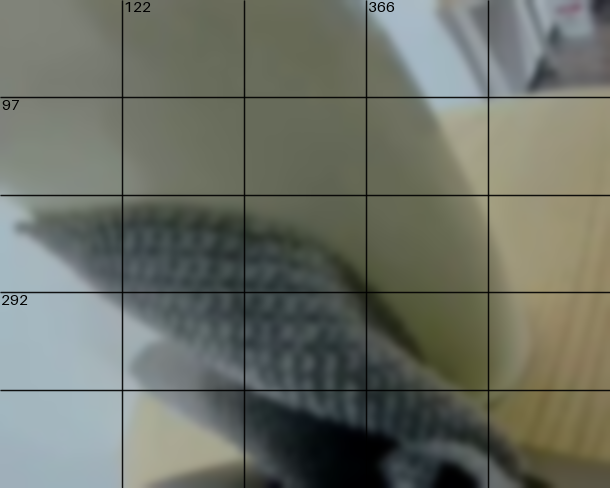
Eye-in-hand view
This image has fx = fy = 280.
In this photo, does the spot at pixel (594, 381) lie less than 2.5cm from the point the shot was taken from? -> no
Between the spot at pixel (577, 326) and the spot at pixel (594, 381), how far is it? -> about 2.1cm
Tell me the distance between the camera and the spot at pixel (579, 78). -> about 96.5cm
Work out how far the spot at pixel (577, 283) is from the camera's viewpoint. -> about 6.8cm
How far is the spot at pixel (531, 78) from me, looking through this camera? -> about 107.6cm
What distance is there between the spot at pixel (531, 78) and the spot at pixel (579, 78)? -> about 32.2cm
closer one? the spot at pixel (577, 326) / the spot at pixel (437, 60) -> the spot at pixel (577, 326)
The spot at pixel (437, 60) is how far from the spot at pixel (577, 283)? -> about 91.7cm
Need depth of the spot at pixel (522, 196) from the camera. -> about 10.9cm
